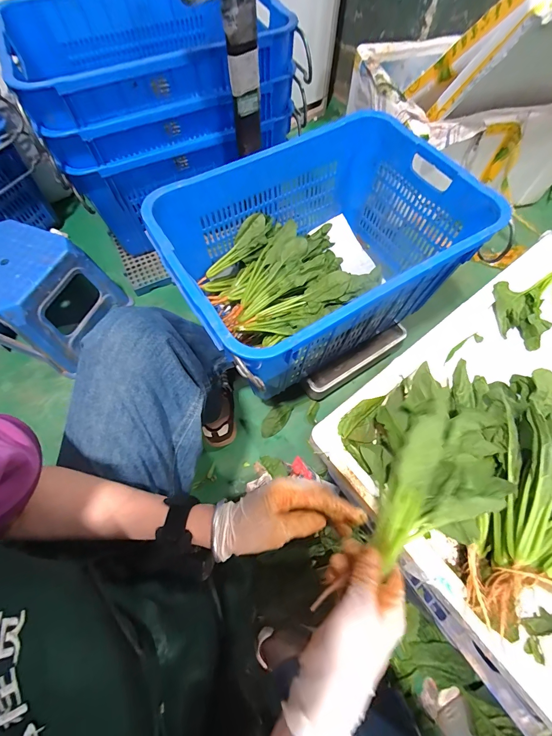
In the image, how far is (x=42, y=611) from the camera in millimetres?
202

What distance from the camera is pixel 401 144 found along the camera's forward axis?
2.308 feet

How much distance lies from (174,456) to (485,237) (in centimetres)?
61.9

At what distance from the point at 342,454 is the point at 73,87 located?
79.2 cm

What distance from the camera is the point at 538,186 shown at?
107.0 centimetres

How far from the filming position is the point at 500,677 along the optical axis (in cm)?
38.2

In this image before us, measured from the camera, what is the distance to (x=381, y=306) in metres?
0.623

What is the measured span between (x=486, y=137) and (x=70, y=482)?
1161mm

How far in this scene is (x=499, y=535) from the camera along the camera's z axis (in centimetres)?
38.2

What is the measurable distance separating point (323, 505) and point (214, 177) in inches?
24.29

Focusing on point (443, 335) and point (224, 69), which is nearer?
point (443, 335)

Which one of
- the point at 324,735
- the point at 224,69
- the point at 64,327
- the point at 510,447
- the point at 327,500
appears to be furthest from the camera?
the point at 64,327

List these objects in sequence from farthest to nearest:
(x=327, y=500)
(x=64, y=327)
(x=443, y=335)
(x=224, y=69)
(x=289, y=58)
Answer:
1. (x=64, y=327)
2. (x=289, y=58)
3. (x=224, y=69)
4. (x=443, y=335)
5. (x=327, y=500)

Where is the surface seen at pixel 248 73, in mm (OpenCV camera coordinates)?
(-50, -538, 583)

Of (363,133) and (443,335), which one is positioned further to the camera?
(363,133)

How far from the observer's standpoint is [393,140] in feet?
2.323

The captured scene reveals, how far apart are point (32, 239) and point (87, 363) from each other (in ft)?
2.065

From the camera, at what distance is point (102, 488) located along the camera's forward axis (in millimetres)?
339

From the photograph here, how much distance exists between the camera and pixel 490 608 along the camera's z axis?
34.0cm

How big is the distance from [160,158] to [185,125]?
9.3cm

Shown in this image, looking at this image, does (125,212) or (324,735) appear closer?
(324,735)

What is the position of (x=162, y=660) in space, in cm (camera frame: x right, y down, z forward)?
(-11.3, 29.0, 31.7)

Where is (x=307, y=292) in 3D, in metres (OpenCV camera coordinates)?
(0.066, -0.158, 0.669)
